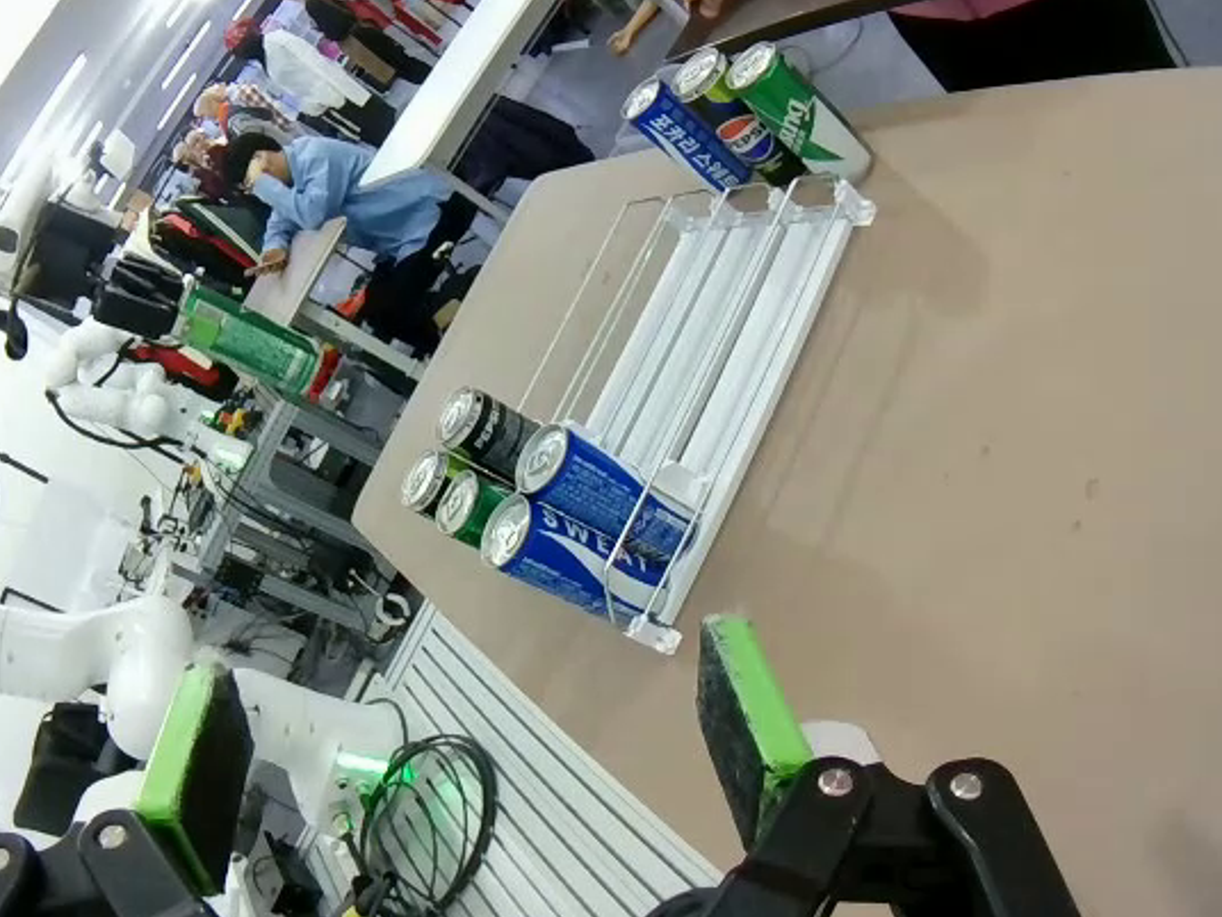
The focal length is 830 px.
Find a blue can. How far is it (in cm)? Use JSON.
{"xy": [566, 471], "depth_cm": 53.2}
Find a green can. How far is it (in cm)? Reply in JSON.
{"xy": [470, 498], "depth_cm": 60.5}
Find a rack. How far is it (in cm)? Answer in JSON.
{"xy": [678, 379], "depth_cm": 70.2}
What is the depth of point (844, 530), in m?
0.498
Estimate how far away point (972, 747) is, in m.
0.363
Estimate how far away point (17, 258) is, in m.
0.544
